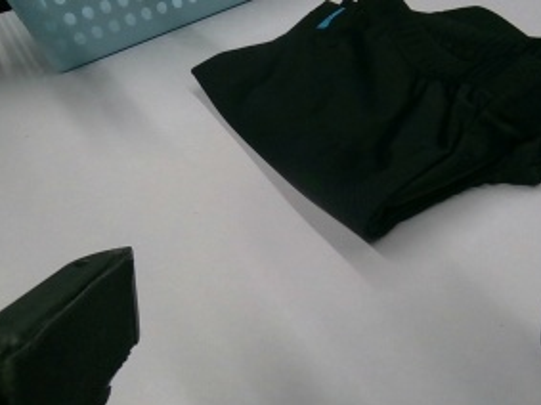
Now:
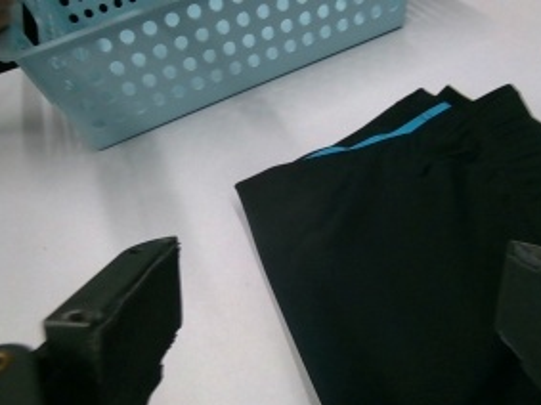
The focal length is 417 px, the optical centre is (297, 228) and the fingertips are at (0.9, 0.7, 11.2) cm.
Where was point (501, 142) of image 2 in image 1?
[384, 15]
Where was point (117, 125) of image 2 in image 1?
[77, 48]
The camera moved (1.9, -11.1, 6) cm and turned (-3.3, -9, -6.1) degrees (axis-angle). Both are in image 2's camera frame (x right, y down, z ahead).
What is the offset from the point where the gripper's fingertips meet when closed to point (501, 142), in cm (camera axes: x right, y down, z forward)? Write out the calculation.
In image 1: (384, 15)
Lens distortion: small
Corrected for the turn = (384, 15) rotated by (3.3, 9, 6.1) degrees = (485, -13)
Parallax in y = -13 - 142 = -155 px
Pixels from centre = -13 - 228 = -241 px
Depth = (focal length * move down - pixels from centre * move ahead) / parallax = (417 * (-11.1) - (-241) * 6) / (-155) = (-4628.7 - (-1446)) / (-155) = -3182.7 / (-155) = 20.5 cm
Right of the camera = (x - centre x) * depth / focal length = (501 - 297) * 20.5 / 417 = 10.0 cm
Down from the camera = (y - centre y) * depth / focal length = (142 - 228) * 20.5 / 417 = -4.2 cm
From the fingertips = (right, down, depth) - fingertips = (10.0, -4.2, 20.5) - (0.9, 0.7, 11.2) = (9.1, -4.9, 9.3) cm
Between the fingers? no
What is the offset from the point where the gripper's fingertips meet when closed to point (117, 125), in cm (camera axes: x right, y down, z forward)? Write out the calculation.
In image 1: (77, 48)
Lens distortion: small
Corrected for the turn = (77, 48) rotated by (3.3, 9, 6.1) degrees = (170, 13)
Parallax in y = 13 - 125 = -112 px
Pixels from centre = 13 - 228 = -215 px
Depth = (focal length * move down - pixels from centre * move ahead) / parallax = (417 * (-11.1) - (-215) * 6) / (-112) = (-4628.7 - (-1290)) / (-112) = -3338.7 / (-112) = 29.8 cm
Right of the camera = (x - centre x) * depth / focal length = (117 - 297) * 29.8 / 417 = -12.9 cm
Down from the camera = (y - centre y) * depth / focal length = (125 - 228) * 29.8 / 417 = -7.4 cm
From the fingertips = (right, down, depth) - fingertips = (-12.9, -7.4, 29.8) - (0.9, 0.7, 11.2) = (-13.8, -8.1, 18.6) cm
Between the fingers? no
